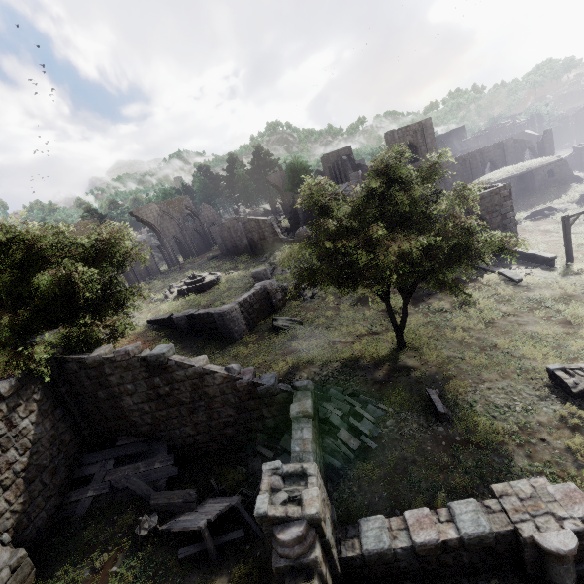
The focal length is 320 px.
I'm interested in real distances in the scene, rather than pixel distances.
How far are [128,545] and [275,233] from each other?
35.9m

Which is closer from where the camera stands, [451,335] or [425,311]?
[451,335]

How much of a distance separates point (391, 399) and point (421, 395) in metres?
1.21

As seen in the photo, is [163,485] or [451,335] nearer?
[163,485]

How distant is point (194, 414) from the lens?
40.7 feet

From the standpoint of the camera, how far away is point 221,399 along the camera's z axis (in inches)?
479

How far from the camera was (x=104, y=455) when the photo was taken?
40.8 ft

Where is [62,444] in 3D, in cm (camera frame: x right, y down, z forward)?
(-862, 575, 1191)

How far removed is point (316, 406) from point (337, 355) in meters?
5.45

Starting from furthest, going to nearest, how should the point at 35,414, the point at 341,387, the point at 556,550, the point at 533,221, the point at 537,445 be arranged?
the point at 533,221 → the point at 341,387 → the point at 35,414 → the point at 537,445 → the point at 556,550

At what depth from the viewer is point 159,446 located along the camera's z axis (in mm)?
12705

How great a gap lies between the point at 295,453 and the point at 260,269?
2439cm

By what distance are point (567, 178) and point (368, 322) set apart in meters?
33.3

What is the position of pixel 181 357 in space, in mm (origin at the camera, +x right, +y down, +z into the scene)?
(-4328, 2576, 12391)

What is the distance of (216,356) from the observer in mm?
20447

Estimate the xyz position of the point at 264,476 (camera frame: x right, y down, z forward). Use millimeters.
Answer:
(-677, 4537, 7782)

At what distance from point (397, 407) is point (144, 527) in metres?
9.80

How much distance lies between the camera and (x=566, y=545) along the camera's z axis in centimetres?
637

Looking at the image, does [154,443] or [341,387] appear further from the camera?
[341,387]

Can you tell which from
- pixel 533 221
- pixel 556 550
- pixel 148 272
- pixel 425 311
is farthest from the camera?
pixel 148 272

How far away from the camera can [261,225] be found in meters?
42.6

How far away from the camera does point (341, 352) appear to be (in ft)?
57.6

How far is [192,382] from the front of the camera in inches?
474
